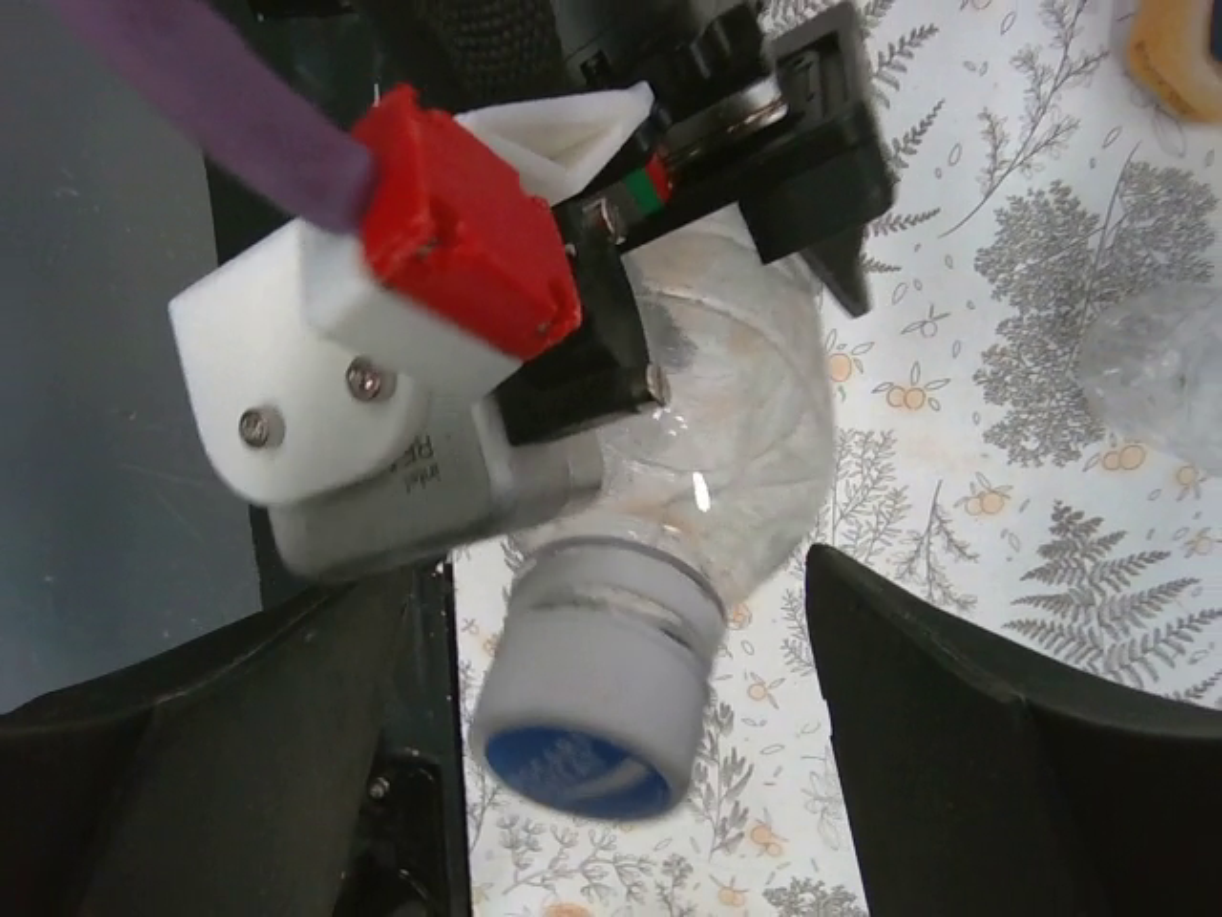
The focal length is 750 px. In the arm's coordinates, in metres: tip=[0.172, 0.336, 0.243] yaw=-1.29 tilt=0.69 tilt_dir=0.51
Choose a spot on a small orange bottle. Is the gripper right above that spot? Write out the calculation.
Small orange bottle: at (1177, 33)
Going straight down, the gripper lands at: (604, 563)
Error right in the picture ≈ 0.166 m
Error up in the picture ≈ 0.144 m
Picture right, in the arm's axes = (cos(yaw), sin(yaw)) = (cos(-1.29), sin(-1.29)) = (0.277, -0.961)
Picture up, in the arm's axes = (-sin(yaw), cos(yaw)) = (0.961, 0.277)
Move = error right * picture right + error up * picture up = 0.166 * (0.277, -0.961) + 0.144 * (0.961, 0.277) = (0.184, -0.120) m
Target = tip + move = (0.172, 0.336) + (0.184, -0.120) = (0.356, 0.216) m
Length of the move = sqrt(0.184^2 + (-0.120)^2) = 0.220 m
Lined up (within 0.02 m)? 0.220 >= 0.02, so no
